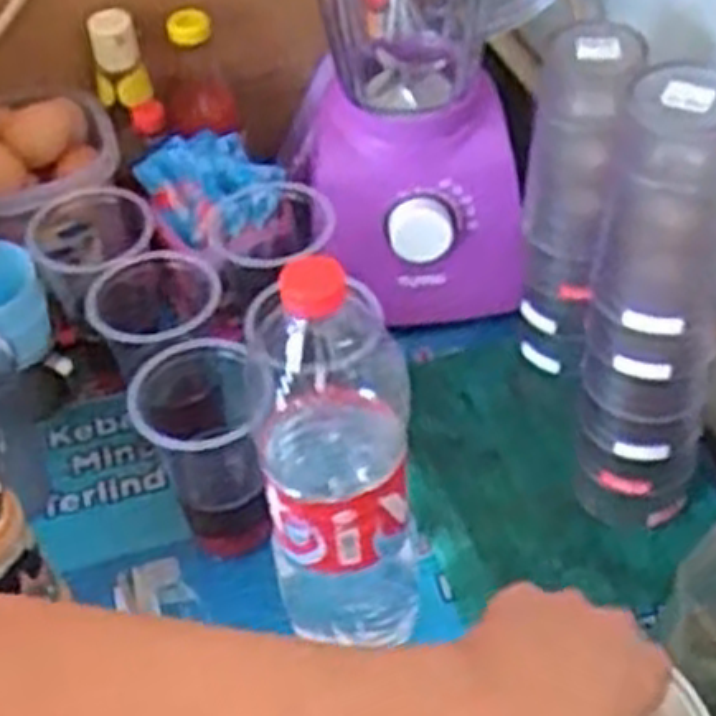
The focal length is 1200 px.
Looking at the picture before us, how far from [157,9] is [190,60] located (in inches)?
2.06

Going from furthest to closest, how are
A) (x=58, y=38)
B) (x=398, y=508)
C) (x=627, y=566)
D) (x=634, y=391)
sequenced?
(x=58, y=38) > (x=627, y=566) > (x=634, y=391) > (x=398, y=508)

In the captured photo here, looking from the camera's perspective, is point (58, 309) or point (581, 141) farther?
point (58, 309)

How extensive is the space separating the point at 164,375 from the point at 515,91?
0.402 metres

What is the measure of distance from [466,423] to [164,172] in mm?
309

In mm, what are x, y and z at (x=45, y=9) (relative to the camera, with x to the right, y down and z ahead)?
(-235, -263, 909)

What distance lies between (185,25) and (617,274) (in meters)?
0.446

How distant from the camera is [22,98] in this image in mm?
980

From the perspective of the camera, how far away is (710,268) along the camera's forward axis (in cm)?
66.4

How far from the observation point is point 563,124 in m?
0.747

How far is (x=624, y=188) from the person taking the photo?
65.1cm

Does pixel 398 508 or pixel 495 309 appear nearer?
pixel 398 508

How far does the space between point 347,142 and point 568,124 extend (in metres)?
0.196

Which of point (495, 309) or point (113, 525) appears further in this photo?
point (495, 309)

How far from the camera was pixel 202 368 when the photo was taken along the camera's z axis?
2.748 feet

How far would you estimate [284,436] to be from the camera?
27.47 inches

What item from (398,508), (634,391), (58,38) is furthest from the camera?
(58,38)

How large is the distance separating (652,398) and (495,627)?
10.93 inches

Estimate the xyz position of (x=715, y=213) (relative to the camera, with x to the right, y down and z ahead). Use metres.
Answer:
(0.194, -0.079, 0.643)

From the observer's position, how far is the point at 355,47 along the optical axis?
88.2cm

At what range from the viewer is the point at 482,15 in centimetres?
83.9

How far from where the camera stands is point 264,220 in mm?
922

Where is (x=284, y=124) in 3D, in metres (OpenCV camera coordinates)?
(-0.064, -0.206, 1.056)
